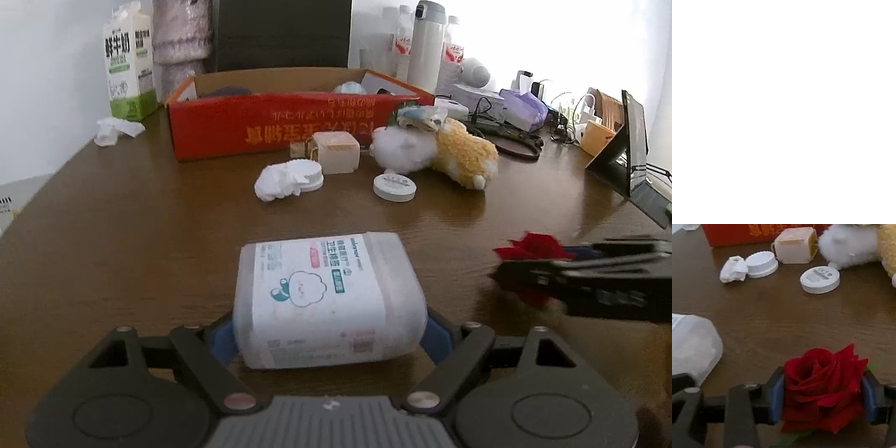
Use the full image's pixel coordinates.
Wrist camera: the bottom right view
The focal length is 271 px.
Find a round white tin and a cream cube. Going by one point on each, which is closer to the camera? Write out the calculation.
Round white tin: pixel (820, 280), depth ≈ 27.3 cm
Cream cube: pixel (794, 245), depth ≈ 31.4 cm
Depths: 27.3 < 31.4
Closer: round white tin
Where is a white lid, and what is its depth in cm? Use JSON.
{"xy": [760, 264], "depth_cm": 30.8}
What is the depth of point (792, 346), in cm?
21.9
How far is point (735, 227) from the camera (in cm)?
38.8
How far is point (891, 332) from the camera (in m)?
0.215
